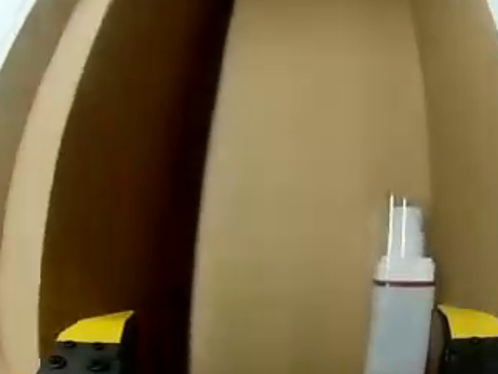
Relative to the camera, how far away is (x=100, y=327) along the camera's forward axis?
9.8 centimetres

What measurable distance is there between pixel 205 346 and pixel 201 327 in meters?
0.011

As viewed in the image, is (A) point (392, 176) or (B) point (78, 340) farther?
(A) point (392, 176)

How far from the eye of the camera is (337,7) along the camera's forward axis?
19.3 centimetres

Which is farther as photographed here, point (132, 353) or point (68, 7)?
point (68, 7)

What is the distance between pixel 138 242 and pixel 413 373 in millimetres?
136

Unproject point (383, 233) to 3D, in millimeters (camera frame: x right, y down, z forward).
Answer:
(69, 24, 158)

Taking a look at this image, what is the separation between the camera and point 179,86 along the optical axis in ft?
0.571

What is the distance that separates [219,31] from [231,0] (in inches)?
1.21

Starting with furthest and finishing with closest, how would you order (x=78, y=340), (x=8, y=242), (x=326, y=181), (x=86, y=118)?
1. (x=8, y=242)
2. (x=326, y=181)
3. (x=86, y=118)
4. (x=78, y=340)

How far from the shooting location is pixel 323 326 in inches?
6.04

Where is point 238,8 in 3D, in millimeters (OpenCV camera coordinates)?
(-10, -125, 208)

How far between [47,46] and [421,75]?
28.8 cm

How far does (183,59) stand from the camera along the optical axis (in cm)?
17.7

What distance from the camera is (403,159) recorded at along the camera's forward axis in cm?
16.4

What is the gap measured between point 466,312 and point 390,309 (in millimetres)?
38

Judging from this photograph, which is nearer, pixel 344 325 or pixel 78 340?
pixel 78 340

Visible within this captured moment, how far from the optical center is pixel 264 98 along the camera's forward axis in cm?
18.7

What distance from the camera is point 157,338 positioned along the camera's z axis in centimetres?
15.0

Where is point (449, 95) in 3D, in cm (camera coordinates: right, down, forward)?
(9.7, -4.4, 13.4)

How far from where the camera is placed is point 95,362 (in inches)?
3.11

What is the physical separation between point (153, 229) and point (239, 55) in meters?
0.119

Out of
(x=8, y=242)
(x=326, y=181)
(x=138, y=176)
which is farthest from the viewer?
(x=8, y=242)
